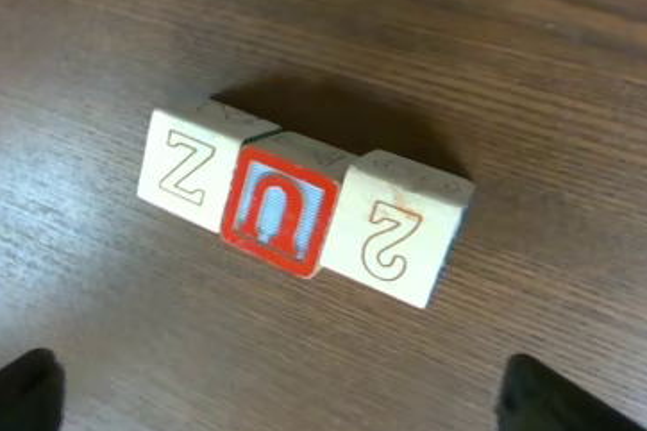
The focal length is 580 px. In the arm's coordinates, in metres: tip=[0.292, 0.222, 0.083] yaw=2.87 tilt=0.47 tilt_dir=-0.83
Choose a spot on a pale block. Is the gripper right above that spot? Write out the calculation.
Pale block: pixel (403, 201)
Where the gripper would land: (372, 263)
Offset right in the image ~ 0.008 m
Offset up in the image ~ 0.017 m
Image right, in the arm's axes = (cos(yaw), sin(yaw)) = (cos(2.87), sin(2.87)) = (-0.963, 0.268)
Image up, in the arm's axes = (-sin(yaw), cos(yaw)) = (-0.268, -0.963)
Move = offset right * image right + offset up * image up = 0.008 * (-0.963, 0.268) + 0.017 * (-0.268, -0.963) = (-0.012, -0.014) m
Goal = tip + move = (0.292, 0.222) + (-0.012, -0.014) = (0.280, 0.208) m
Length of the move = sqrt((-0.012)**2 + (-0.014)**2) = 0.018 m
Lined up (within 0.02 m)? 0.018 < 0.02, so yes
